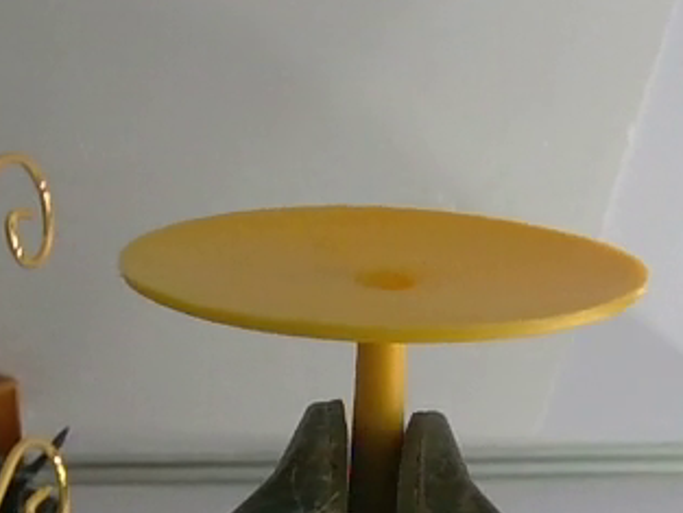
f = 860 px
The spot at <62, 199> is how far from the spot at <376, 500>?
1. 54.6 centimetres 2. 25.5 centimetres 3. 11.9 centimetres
1
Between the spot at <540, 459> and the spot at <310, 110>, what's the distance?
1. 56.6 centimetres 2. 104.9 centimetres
1
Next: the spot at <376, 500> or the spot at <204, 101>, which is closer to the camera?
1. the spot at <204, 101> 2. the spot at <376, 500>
2
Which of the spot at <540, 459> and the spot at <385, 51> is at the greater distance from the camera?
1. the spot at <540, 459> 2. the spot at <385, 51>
1
